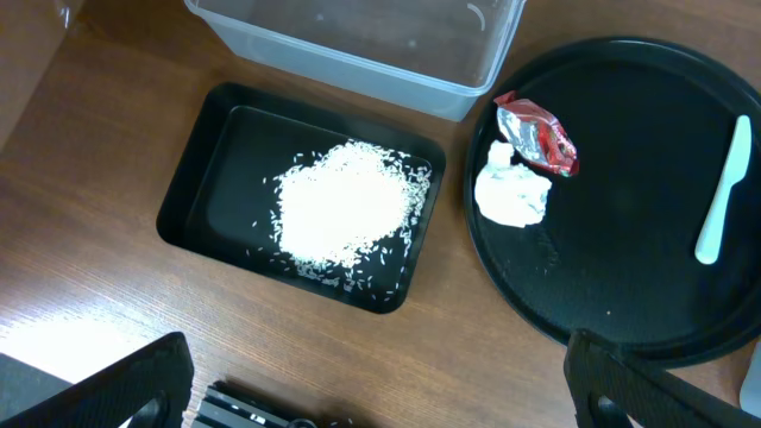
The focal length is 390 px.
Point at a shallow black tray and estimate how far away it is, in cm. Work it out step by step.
Location: (257, 128)
Edges: (182, 156), (423, 233)
Span in pixels = √((423 − 182)² + (233 − 156)²) = 253 px
Real span ≈ 27.3 cm
Distance = focal length × real span / span in pixels = 390 × 27.3 / 253 = 42.1 cm
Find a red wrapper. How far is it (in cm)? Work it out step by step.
Location: (532, 130)
Edges: (519, 153), (554, 117)
Span in pixels = √((554 − 519)² + (153 − 117)²) = 50 px
Real span ≈ 5.0 cm
Distance = focal length × real span / span in pixels = 390 × 5.0 / 50 = 39.0 cm
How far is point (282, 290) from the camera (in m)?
0.417
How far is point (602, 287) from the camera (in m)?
0.411
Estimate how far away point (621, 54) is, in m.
0.445
